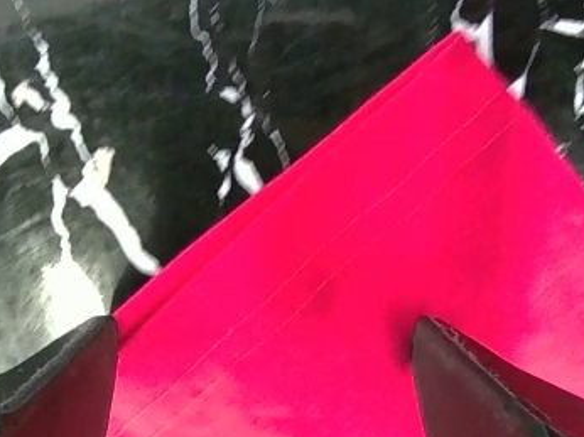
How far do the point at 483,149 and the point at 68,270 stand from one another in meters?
0.10

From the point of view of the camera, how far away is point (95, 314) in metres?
0.15

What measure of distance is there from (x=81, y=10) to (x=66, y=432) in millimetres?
85

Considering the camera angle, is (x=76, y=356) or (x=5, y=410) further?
(x=76, y=356)

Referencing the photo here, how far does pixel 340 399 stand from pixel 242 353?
26 mm

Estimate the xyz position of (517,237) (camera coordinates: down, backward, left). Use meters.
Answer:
(0.004, -0.148, -0.050)

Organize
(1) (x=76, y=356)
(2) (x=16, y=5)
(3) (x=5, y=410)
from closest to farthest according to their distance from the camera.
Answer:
(3) (x=5, y=410), (1) (x=76, y=356), (2) (x=16, y=5)

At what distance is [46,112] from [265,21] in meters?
0.05

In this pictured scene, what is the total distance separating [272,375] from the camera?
6.04 inches

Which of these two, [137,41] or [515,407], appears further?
[137,41]

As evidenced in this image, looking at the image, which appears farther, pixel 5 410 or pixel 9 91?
pixel 9 91

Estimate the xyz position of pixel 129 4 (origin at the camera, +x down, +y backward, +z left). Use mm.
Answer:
(-44, -138, 34)

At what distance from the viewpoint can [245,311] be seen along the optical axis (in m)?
0.15

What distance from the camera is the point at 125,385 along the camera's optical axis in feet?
0.50

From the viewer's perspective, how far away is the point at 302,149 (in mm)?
145

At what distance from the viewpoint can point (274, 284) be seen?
0.15 meters

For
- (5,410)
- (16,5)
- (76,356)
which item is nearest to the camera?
(5,410)

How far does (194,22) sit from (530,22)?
7.0 centimetres

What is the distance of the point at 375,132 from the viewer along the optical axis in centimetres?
14.3

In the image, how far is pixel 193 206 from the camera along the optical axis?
14.7 centimetres

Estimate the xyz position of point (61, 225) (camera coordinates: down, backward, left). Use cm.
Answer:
(0.2, -14.8, 5.2)

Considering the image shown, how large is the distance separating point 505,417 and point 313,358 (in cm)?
6.6

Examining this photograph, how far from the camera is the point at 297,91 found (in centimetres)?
14.2
